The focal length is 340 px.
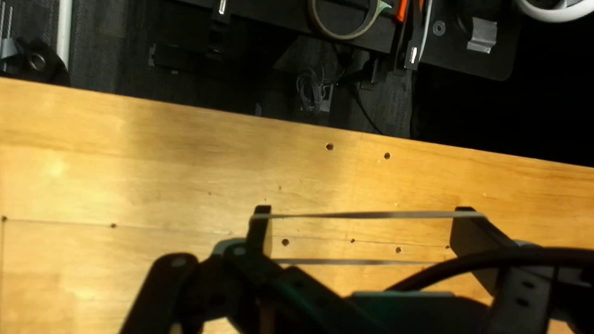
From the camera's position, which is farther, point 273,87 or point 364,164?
point 273,87

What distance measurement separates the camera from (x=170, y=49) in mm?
1234

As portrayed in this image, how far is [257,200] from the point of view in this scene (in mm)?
424

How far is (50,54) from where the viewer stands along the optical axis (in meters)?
1.135

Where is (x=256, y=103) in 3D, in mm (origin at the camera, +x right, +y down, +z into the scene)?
(-164, -257, 1328)

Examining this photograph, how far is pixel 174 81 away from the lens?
4.122ft

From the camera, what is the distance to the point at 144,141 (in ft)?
1.276

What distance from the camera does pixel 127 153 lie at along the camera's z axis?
1.267ft

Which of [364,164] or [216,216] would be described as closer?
[216,216]

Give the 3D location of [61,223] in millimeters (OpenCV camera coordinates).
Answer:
(-263, 60, 378)

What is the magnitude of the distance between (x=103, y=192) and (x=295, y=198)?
223 millimetres

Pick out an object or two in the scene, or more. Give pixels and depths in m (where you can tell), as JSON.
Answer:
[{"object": "rubber band", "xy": [390, 215]}, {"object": "tape roll", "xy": [345, 36], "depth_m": 0.437}]

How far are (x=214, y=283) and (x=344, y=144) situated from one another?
1.154ft

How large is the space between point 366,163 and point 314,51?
3.285 ft

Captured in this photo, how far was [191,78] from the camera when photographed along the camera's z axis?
4.155 feet

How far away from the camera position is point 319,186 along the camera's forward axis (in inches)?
17.40

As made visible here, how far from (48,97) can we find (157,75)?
3.117 ft

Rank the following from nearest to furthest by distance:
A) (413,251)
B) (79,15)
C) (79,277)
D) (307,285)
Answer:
(307,285)
(79,277)
(413,251)
(79,15)
